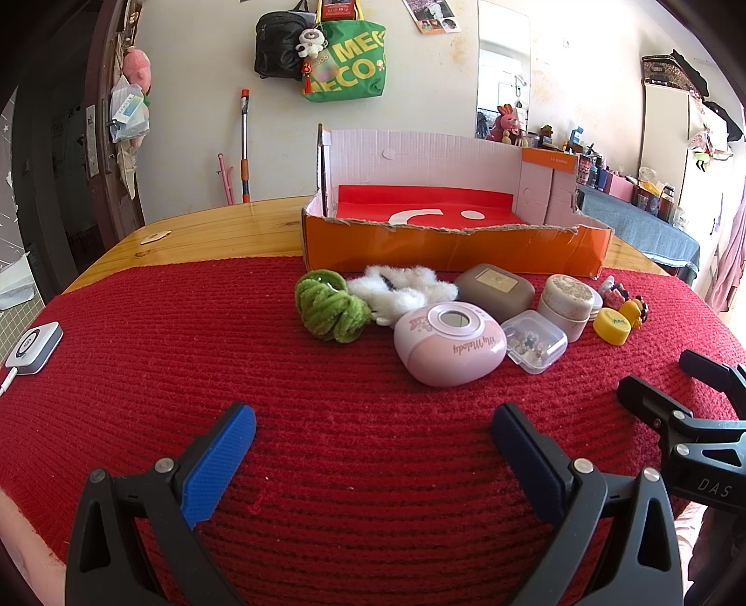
Does the green fuzzy scrunchie stay within the width that fits between gripper fingers opened to 0.5 in?
No
Horizontally in the photo, is the path from the green fuzzy scrunchie to the brown rounded-rectangle case located at column 494, row 289 to the right or to the left?
Right
The rounded pink glossy case located at column 448, row 343 stays put; if you carried the green fuzzy scrunchie there, would you move it right or left across the image?
Right
